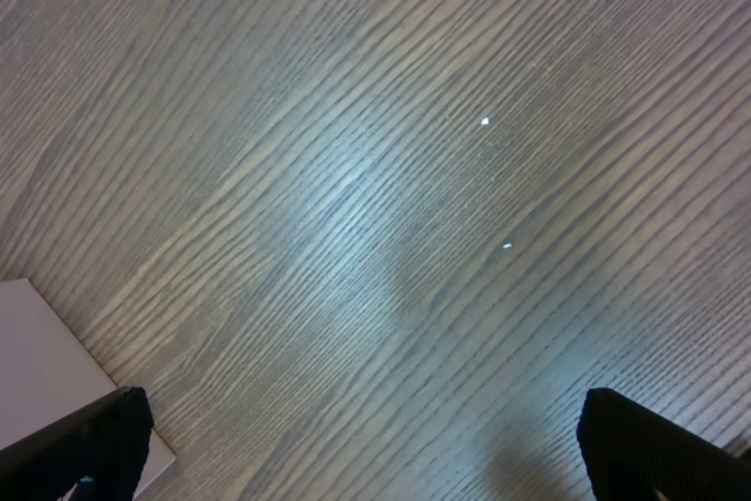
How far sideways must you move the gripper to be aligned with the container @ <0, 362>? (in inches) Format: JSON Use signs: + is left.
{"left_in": 9}
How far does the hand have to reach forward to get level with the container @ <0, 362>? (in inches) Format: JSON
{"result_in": 6}
